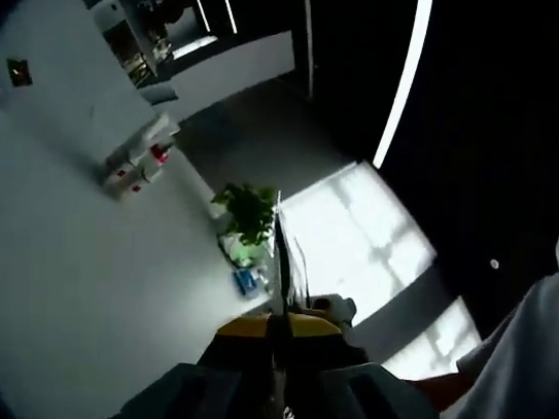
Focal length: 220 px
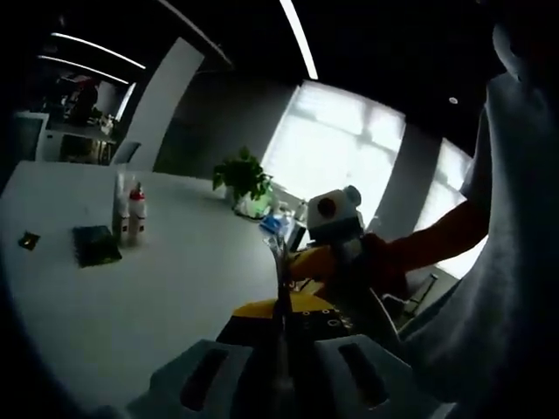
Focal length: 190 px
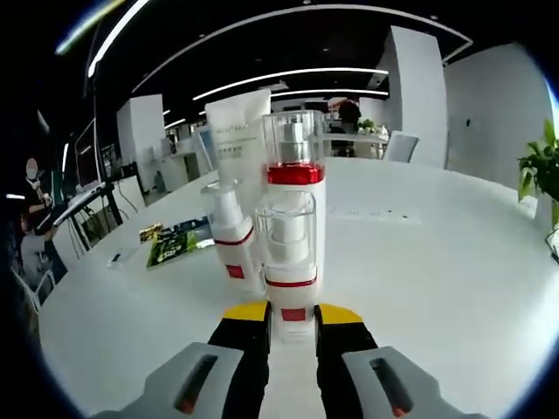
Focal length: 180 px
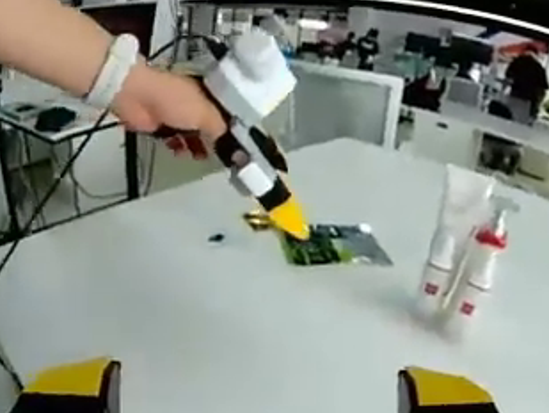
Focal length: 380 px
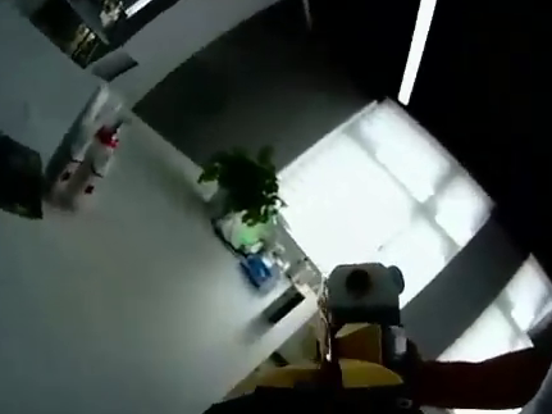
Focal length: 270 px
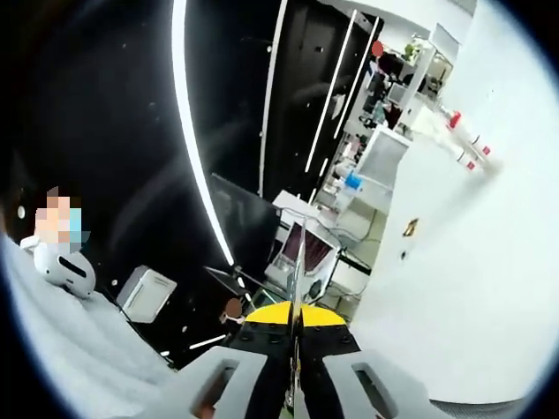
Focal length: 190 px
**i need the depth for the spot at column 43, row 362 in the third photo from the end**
0.3 meters

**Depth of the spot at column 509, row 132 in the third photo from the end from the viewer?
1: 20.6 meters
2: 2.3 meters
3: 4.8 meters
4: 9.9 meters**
2

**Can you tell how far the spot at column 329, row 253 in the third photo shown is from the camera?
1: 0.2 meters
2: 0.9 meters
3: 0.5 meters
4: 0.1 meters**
1

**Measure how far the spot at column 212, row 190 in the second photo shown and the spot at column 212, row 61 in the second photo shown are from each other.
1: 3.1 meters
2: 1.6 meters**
1

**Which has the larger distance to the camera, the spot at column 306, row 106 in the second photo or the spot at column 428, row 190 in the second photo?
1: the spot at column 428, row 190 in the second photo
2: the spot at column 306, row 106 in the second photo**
2

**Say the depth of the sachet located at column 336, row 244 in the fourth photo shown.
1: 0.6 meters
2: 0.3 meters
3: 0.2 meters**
1

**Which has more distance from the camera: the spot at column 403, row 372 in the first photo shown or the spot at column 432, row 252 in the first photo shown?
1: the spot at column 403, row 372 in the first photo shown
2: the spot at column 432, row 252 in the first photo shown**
2

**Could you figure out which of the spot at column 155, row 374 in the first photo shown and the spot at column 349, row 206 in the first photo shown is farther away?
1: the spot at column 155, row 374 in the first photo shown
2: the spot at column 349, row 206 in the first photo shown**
2

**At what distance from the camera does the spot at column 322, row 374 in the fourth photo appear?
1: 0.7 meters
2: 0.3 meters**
2

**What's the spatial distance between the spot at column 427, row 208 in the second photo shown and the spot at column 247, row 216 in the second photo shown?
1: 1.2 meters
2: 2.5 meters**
2

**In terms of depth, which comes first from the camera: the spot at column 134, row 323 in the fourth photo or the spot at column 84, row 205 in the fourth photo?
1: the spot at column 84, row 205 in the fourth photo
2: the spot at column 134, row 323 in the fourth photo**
2

